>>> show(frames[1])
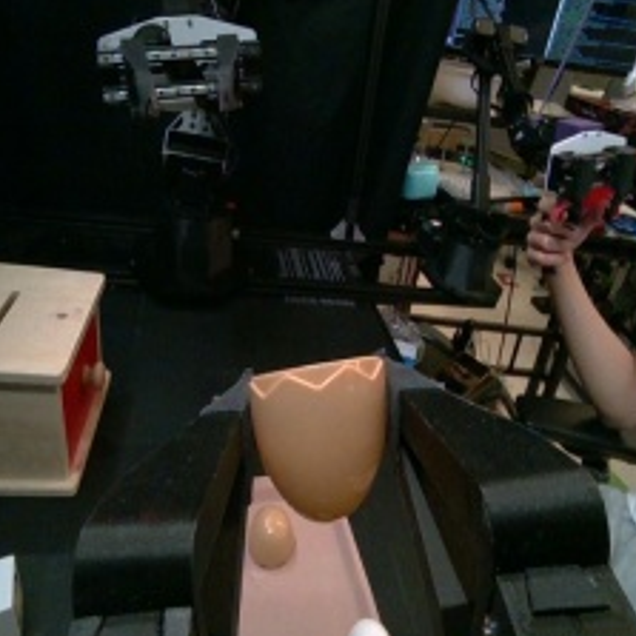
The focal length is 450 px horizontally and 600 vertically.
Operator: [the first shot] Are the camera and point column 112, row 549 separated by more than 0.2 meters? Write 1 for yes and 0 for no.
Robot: 0
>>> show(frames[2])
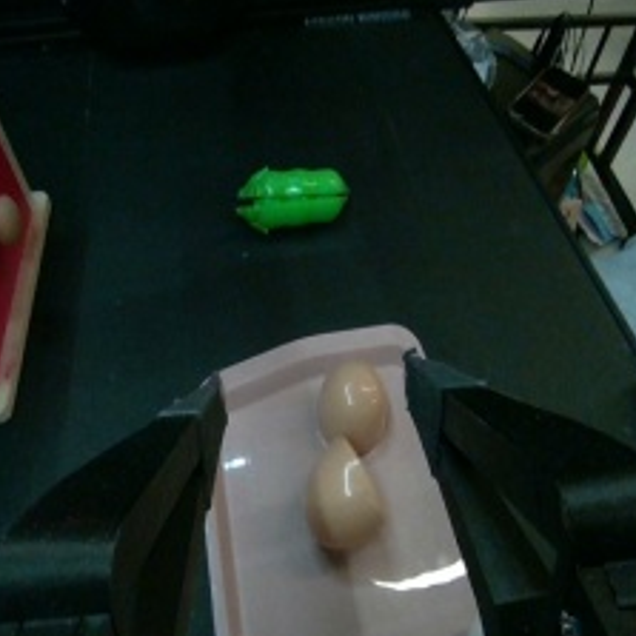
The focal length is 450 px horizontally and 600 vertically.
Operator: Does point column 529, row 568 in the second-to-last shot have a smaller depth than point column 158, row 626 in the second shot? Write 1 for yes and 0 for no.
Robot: 1
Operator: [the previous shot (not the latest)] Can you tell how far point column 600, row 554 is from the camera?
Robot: 0.074 meters
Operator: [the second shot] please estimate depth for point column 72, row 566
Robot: 0.069 meters
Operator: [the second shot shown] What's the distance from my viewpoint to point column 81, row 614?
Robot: 0.068 meters
